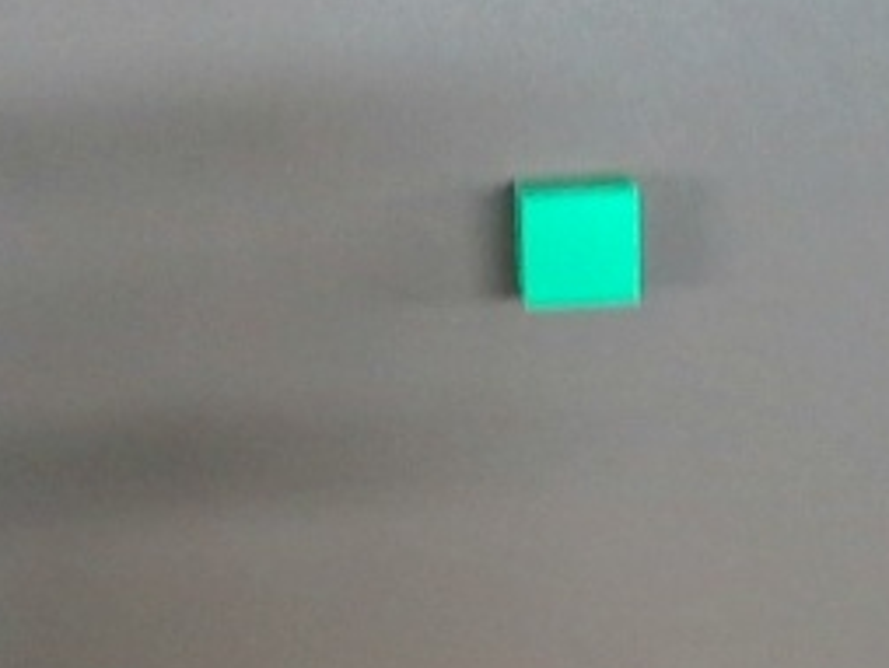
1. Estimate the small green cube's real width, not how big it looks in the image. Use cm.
3.7
